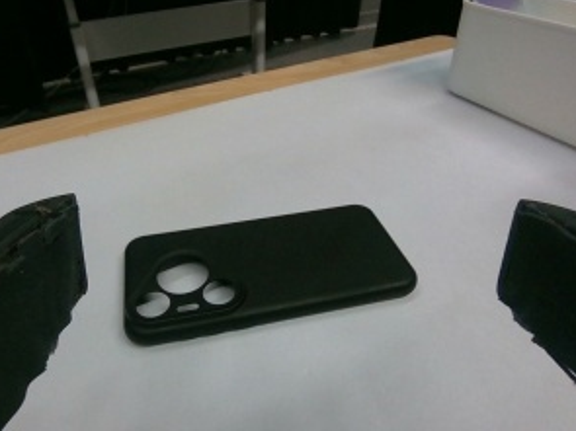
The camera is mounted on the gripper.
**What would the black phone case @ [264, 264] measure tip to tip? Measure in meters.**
0.161 meters

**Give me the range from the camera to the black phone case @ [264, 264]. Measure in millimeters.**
248 millimeters

